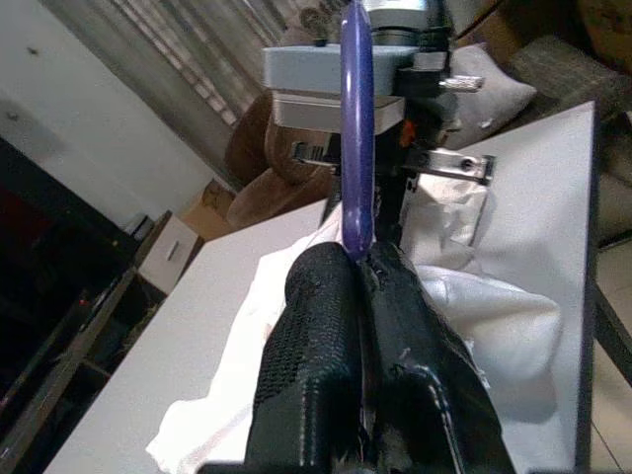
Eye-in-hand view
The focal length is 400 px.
Depth comparison between the spot at (x=576, y=332) and the spot at (x=541, y=132): which is farther? The spot at (x=541, y=132)
Tell me how far into the scene the spot at (x=558, y=281) sits, measured from the camera. No need to be exact. Don't use digits. Two hundred fifty-one millimetres
How far back from the lens is the spot at (x=480, y=238)? No need to be exact. Don't use digits. Three hundred sixteen millimetres
